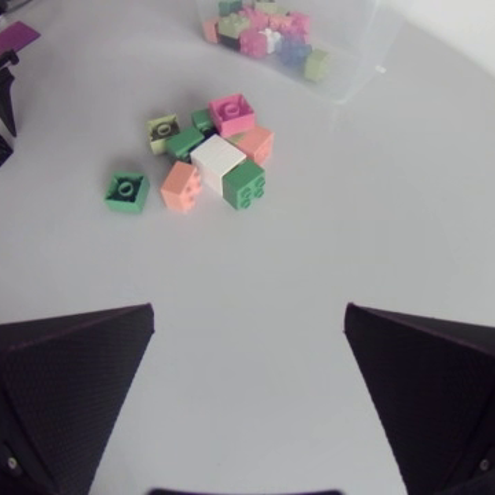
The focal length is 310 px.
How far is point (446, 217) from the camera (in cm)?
28.4
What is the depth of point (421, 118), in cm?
34.8
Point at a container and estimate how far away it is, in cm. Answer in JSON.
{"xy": [334, 33], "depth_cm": 26.3}
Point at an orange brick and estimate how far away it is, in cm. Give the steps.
Location: (180, 187)
Edge pixels: (165, 180), (197, 193)
Apparent size = sqrt((197 - 165)^2 + (193 - 180)^2) = 35 px
Physical size ≈ 2.9 cm
Distance from the camera = focal length * physical size / apparent size = 310 * 2.9 / 35 = 25.7 cm
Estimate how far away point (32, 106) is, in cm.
33.8
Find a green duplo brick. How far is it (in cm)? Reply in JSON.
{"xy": [180, 143], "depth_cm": 26.7}
